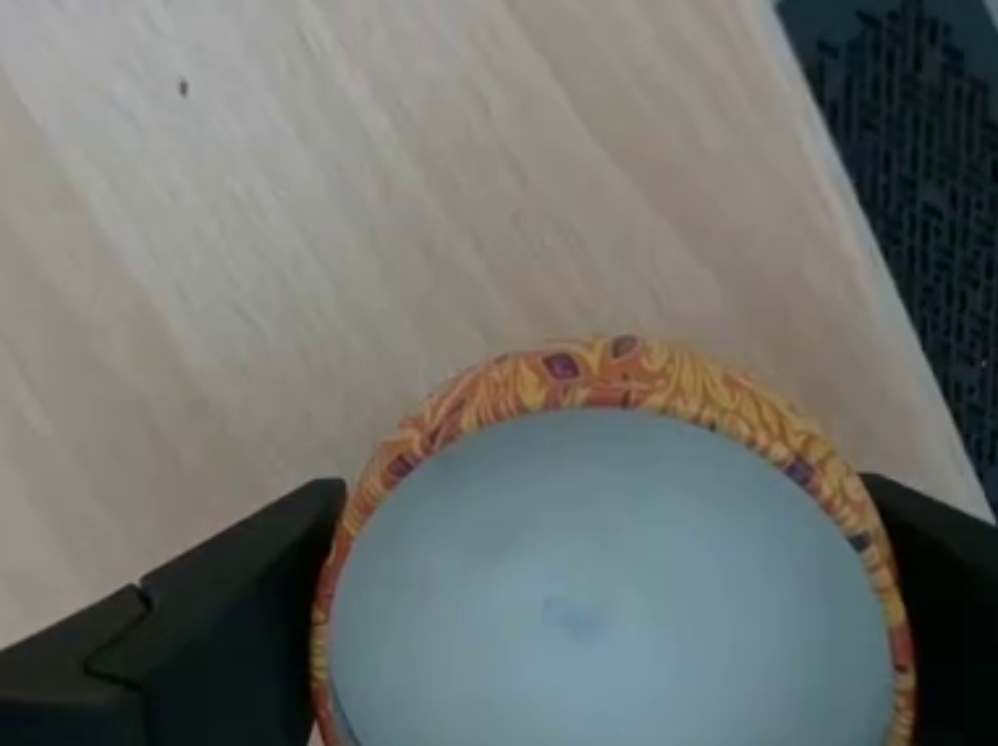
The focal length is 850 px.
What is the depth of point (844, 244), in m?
0.112
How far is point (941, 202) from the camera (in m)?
0.537
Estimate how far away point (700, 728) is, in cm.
8.6
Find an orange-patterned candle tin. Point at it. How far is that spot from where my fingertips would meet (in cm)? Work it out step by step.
Where the fingertips would meet: at (589, 511), depth ≈ 10.9 cm
Orange-patterned candle tin: at (601, 585), depth ≈ 8.3 cm
Ahead = object depth − fingertip depth = 8.3 − 10.9 = -2.6 cm
Right of the fingertips ≈ -0.1 cm
Down from the fingertips ≈ 0.3 cm
Straight-line distance = √(ahead² + right² + down²) = √((-2.6)² + (-0.1)² + 0.3²) = 2.6 cm
